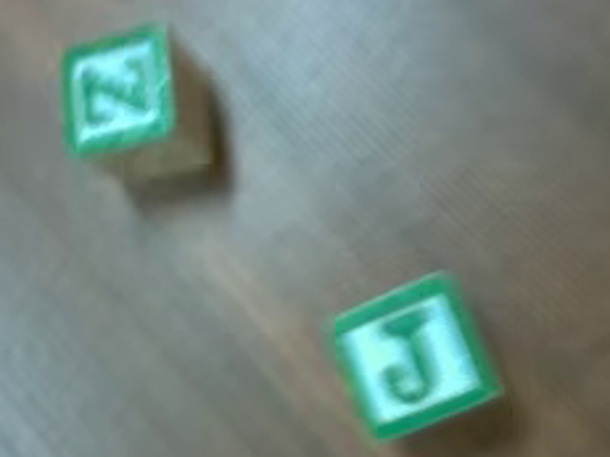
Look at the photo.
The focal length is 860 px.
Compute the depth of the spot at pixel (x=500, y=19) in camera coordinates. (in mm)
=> 230 mm
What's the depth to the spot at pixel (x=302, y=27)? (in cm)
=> 24.3 cm
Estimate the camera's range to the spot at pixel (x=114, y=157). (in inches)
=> 8.8 in
